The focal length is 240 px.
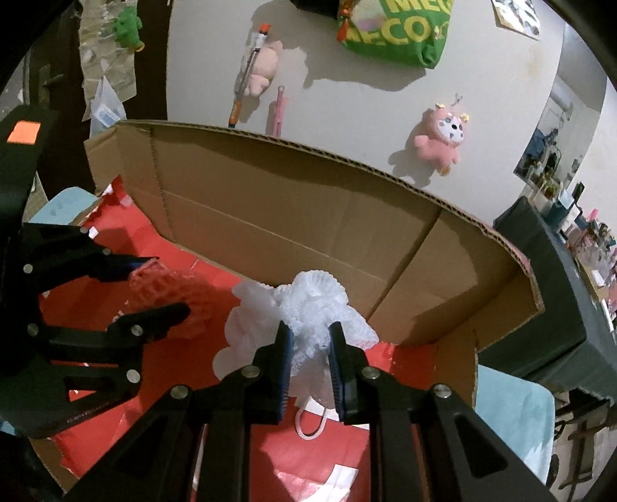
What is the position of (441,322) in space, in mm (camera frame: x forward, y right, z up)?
(158, 102, -42)

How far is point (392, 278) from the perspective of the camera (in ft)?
0.489

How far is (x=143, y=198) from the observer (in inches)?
7.61

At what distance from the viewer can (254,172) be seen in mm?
133

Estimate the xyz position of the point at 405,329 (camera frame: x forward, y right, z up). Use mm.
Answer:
(179, 79, -51)

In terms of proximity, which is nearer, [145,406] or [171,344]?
[145,406]

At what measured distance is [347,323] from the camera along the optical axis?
11.6 cm

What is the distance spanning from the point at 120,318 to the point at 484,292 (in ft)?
0.716

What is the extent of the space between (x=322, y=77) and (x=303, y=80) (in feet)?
0.257

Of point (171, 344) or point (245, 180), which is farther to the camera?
point (171, 344)

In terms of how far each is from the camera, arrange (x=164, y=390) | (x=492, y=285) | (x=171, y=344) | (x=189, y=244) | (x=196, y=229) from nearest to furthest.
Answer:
(x=492, y=285), (x=164, y=390), (x=171, y=344), (x=196, y=229), (x=189, y=244)

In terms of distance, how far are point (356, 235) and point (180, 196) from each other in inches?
5.79

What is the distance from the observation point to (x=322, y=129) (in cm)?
83.9

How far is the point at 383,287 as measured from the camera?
158 mm

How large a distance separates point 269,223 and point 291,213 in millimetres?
21

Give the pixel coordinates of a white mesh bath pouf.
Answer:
(309, 309)

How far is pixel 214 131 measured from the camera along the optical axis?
0.120m

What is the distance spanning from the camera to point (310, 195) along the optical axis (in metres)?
0.131
